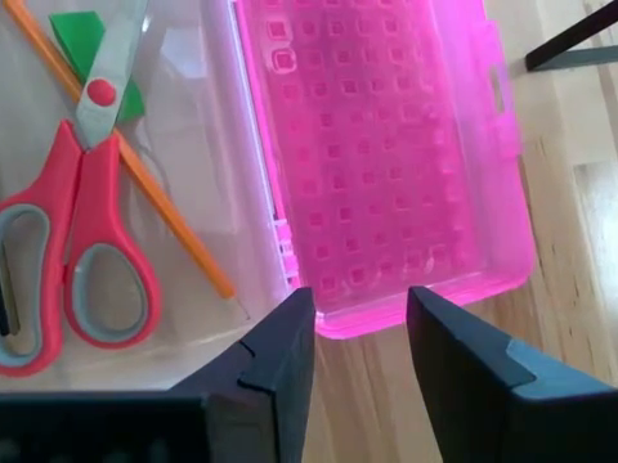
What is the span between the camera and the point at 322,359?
0.718 ft

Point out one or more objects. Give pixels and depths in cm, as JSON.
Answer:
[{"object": "scissors", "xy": [63, 245], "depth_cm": 17.1}]

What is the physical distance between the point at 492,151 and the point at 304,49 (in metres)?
0.122

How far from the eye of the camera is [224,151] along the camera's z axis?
0.212 m

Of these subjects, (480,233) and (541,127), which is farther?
(541,127)

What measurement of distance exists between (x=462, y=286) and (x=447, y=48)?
14.2 cm

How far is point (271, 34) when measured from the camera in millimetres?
221

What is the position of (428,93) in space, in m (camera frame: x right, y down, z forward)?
(0.071, -0.082, 0.245)

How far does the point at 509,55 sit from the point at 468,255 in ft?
0.449

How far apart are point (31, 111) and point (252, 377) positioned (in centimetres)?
18.8

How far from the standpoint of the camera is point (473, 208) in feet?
0.813

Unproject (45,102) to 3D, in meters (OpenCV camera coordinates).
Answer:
(-0.118, -0.058, 0.192)

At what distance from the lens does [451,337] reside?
76mm

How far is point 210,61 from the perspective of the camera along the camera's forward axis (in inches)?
8.40

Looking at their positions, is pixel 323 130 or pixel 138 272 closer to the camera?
pixel 138 272

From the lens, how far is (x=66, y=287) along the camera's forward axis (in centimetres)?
17.3

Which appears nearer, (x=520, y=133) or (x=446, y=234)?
(x=446, y=234)

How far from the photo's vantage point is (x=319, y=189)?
22.3 cm
